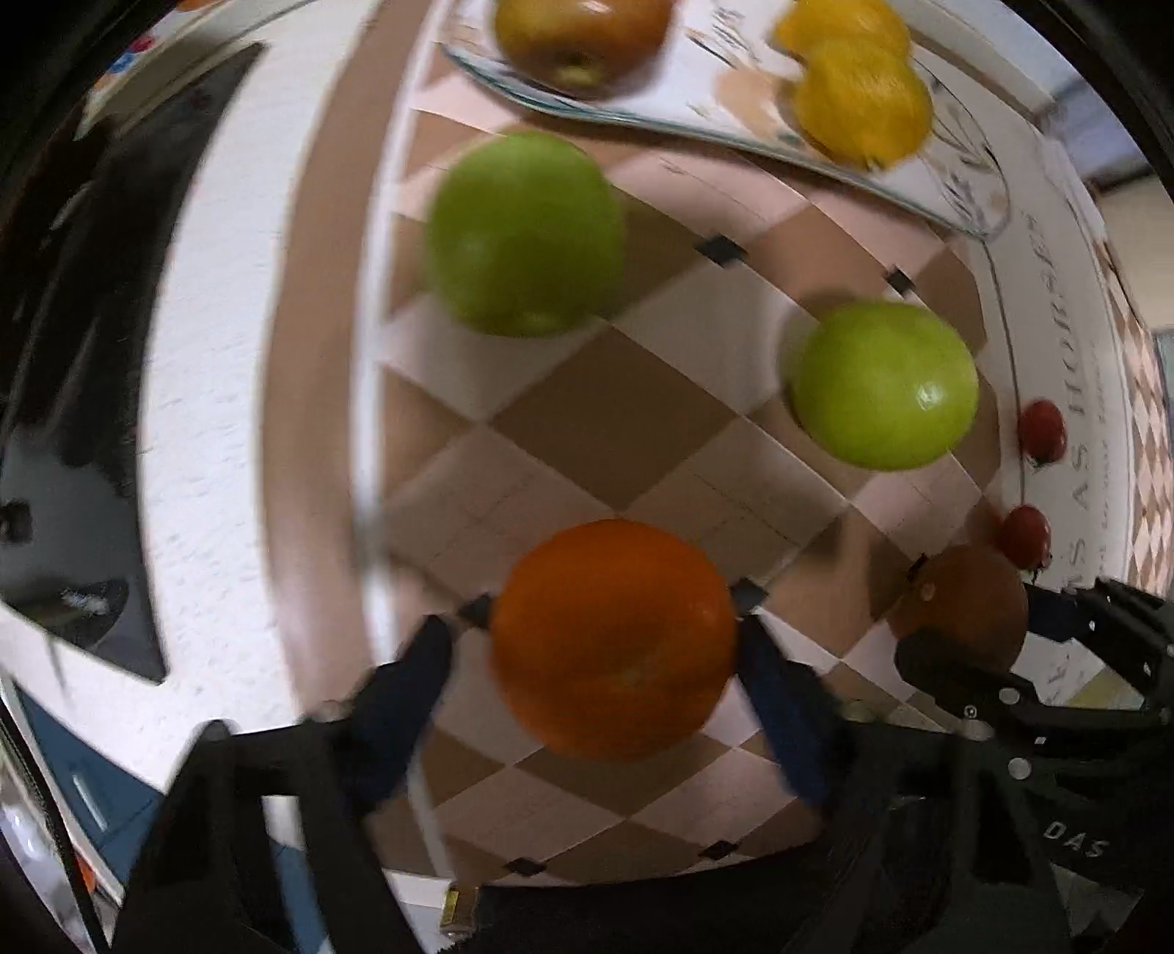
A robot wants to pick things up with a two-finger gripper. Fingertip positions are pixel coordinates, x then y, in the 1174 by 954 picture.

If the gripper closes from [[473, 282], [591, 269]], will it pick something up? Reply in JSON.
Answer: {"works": false, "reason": "too_narrow"}

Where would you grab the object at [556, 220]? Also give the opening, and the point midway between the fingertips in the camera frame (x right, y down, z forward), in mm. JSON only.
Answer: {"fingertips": [[409, 286], [649, 236]], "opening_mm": 74, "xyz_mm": [-18, -71, 118]}

